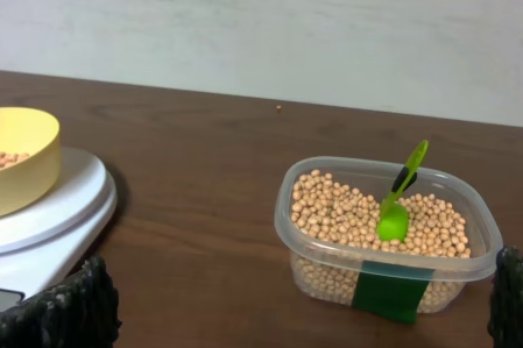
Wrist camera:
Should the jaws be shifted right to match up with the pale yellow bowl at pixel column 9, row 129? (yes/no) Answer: No
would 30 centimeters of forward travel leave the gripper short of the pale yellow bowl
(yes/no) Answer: No
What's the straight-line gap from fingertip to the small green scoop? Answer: 21.4 centimeters
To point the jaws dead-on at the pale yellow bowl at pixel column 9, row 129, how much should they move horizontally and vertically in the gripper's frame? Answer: Left 26.3 centimeters, down 4.2 centimeters
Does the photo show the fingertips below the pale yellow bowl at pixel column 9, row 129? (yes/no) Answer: Yes
